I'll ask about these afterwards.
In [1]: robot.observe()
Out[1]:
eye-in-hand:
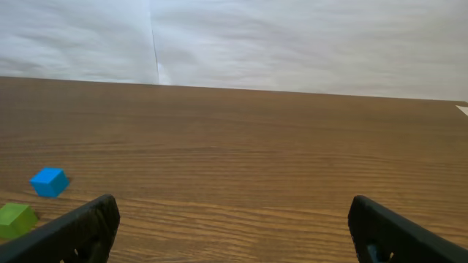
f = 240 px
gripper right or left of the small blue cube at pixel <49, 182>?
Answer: Right.
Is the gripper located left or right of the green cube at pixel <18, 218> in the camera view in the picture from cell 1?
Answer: Right.
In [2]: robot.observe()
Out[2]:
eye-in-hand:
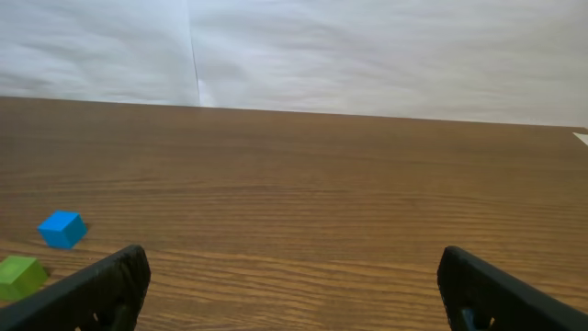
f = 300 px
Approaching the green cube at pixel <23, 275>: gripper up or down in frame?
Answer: Down.
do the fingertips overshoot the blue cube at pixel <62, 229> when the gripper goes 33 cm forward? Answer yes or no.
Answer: Yes.
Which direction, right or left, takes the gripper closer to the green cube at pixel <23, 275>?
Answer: Left.
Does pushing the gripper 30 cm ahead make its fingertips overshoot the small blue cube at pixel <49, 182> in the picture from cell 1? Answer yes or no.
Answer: Yes.
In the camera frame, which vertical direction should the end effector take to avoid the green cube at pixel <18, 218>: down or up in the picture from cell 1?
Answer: Up.
